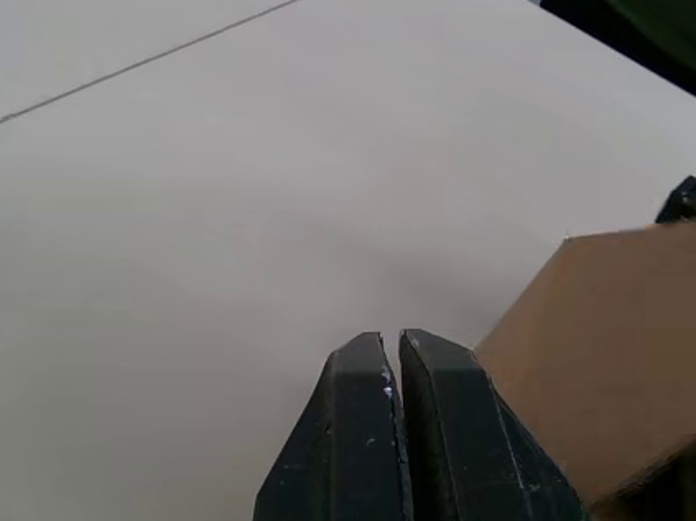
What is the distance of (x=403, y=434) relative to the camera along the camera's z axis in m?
0.068

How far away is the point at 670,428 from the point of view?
0.083 meters

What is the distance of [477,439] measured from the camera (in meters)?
0.066

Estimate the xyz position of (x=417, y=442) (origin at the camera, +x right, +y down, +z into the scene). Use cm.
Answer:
(0.8, 2.0, 7.1)

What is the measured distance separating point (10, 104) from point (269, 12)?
0.186 meters

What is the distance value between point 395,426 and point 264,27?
0.320 m

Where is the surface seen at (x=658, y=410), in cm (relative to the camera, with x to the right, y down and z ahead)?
(4.1, 2.0, 8.6)

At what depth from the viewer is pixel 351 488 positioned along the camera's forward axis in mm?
60

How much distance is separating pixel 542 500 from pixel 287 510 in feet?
0.081

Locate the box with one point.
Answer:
[675,352]

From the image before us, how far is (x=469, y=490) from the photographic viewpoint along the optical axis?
0.197ft

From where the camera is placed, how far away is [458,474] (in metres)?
0.062

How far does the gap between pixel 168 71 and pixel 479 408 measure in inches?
9.71

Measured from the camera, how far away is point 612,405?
3.66 inches

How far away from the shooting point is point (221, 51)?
310 mm
